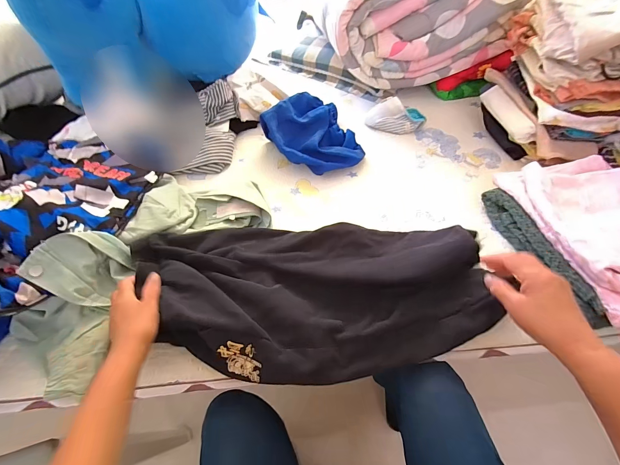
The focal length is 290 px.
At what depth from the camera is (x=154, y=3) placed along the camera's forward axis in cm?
68.3

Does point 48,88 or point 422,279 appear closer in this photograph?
point 422,279

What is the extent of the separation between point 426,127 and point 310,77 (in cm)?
45.3

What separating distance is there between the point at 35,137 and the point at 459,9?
1.318 metres

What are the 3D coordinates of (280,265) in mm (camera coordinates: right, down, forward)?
(-53, 58, 517)

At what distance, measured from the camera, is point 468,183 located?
0.689 m

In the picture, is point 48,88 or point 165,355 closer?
point 165,355

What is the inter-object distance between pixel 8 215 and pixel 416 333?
26.88 inches

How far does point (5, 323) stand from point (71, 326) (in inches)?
4.18

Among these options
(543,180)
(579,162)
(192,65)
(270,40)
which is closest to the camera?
(543,180)

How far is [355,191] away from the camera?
683mm

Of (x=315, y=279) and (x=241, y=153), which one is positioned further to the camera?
(x=241, y=153)

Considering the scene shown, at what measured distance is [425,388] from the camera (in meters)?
0.459

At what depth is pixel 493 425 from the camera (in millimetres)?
857

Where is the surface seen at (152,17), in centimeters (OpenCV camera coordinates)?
(-38.8, -52.7, 69.4)

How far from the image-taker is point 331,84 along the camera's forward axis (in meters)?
1.014

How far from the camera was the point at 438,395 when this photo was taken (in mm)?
442

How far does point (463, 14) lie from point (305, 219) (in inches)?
28.94

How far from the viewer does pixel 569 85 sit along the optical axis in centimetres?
61.1

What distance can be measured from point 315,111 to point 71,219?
0.552 metres

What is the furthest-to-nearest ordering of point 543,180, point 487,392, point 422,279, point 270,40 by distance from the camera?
point 270,40
point 487,392
point 543,180
point 422,279

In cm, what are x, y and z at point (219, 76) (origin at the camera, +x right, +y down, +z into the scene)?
(-26.6, -45.6, 83.7)

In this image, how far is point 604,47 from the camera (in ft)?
1.853
